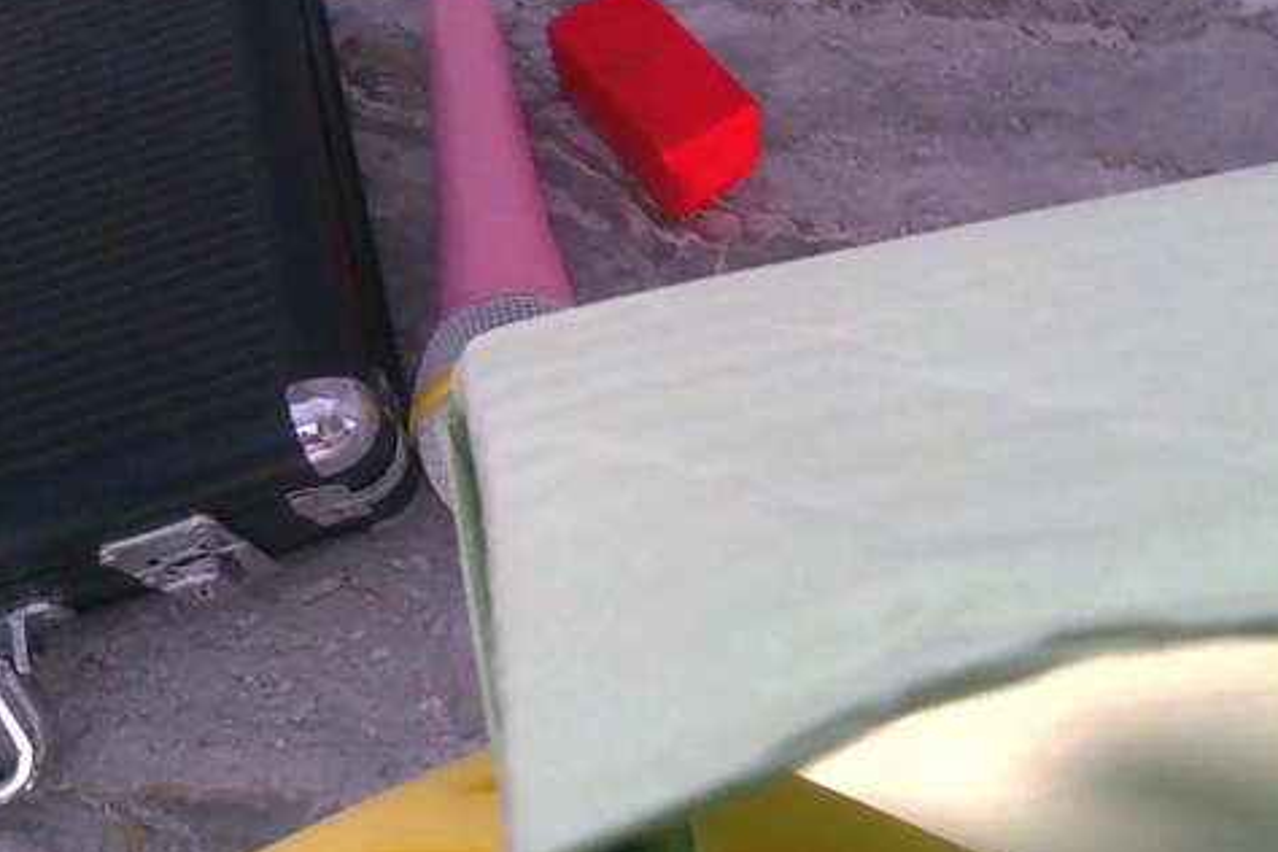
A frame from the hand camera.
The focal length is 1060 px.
So how far away from us is the pink microphone in this picture? Tell me briefly.
From the viewpoint of this photo, the pink microphone is 28.0 cm away.
Test: the red block width greater than 8 cm?
No
Can you tell how far the red block is from the camera? Tell me briefly.
In camera coordinates, the red block has a depth of 28.1 cm.
Next: overall length of the red block. Tell me briefly.
The real-world length of the red block comes to approximately 6.7 cm.
